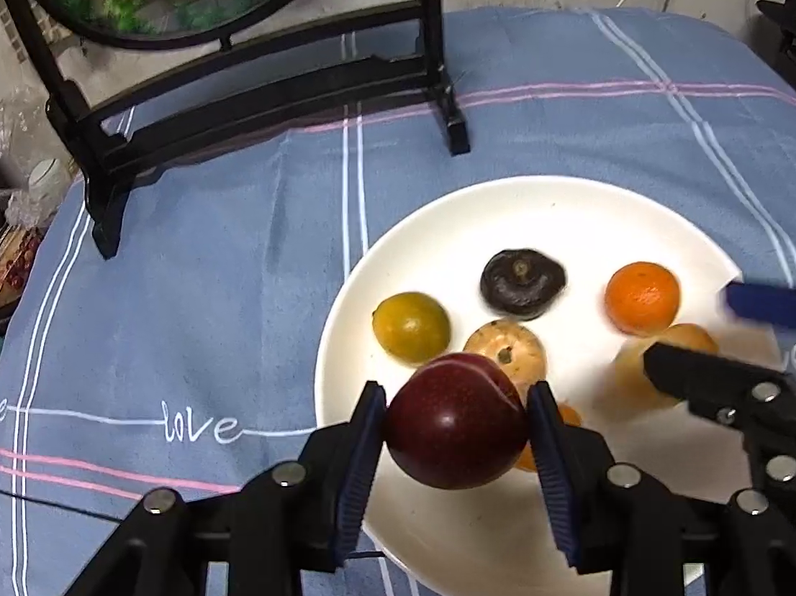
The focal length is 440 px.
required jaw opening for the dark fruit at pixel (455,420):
3.7 cm
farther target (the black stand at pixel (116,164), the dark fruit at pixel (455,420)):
the black stand
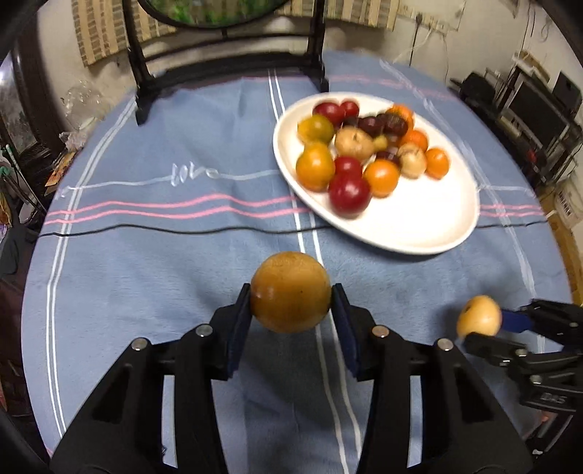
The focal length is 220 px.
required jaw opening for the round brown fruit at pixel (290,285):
4.2 cm
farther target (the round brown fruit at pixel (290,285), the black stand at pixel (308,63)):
the black stand
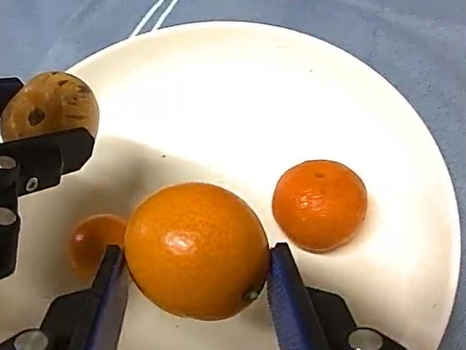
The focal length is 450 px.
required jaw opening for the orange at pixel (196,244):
3.6 cm
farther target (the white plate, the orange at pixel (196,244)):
the white plate
